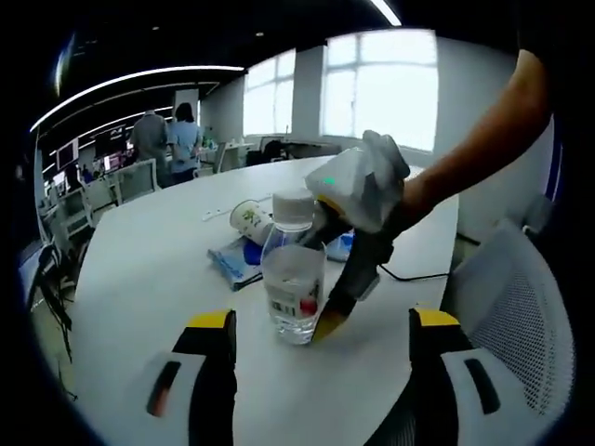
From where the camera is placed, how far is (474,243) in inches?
77.15

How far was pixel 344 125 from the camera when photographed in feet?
8.646

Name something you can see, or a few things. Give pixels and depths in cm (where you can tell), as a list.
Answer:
- white table [139,279]
- mesh chair [507,316]
- paper cup [249,221]: 34.9 cm
- dark cable [409,279]
- blue packet [232,265]: 32.7 cm

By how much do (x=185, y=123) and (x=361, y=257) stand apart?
242.6 centimetres

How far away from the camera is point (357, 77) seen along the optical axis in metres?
2.181

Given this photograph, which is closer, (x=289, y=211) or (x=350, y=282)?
(x=289, y=211)

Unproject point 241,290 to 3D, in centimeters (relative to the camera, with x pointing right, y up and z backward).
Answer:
(-11.8, -9.5, -28.3)

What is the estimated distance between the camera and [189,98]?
3704 millimetres

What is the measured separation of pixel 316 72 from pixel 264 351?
11.533ft

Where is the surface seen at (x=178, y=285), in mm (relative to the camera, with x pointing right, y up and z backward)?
(-240, -97, -270)

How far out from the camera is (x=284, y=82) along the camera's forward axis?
296.9 centimetres

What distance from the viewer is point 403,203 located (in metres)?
0.192

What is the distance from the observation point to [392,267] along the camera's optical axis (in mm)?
352

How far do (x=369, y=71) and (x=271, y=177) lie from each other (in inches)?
97.25

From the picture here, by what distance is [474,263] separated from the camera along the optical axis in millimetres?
266

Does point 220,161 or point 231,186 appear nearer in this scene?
point 231,186

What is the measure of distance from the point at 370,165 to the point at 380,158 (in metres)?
0.012

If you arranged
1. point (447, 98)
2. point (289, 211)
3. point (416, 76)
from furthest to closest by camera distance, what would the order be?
1. point (416, 76)
2. point (447, 98)
3. point (289, 211)
